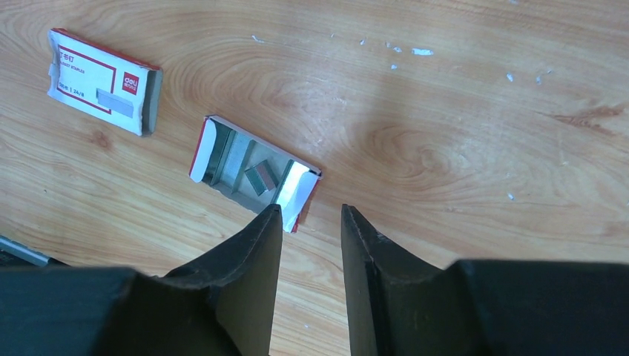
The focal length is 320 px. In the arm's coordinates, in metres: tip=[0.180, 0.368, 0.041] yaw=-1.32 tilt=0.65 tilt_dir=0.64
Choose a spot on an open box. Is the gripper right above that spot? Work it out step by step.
Open box: at (202, 155)
Where the gripper would land: (309, 202)
Error right in the image ≈ -0.061 m
Error up in the image ≈ 0.022 m
Image right, in the arm's axes = (cos(yaw), sin(yaw)) = (cos(-1.32), sin(-1.32)) = (0.248, -0.969)
Image up, in the arm's axes = (-sin(yaw), cos(yaw)) = (0.969, 0.248)
Move = error right * image right + error up * image up = -0.061 * (0.248, -0.969) + 0.022 * (0.969, 0.248) = (0.006, 0.065) m
Target = tip + move = (0.180, 0.368) + (0.006, 0.065) = (0.186, 0.433) m
Length of the move = sqrt(0.006^2 + 0.065^2) = 0.065 m
Lined up (within 0.02 m)? 0.065 >= 0.02, so no
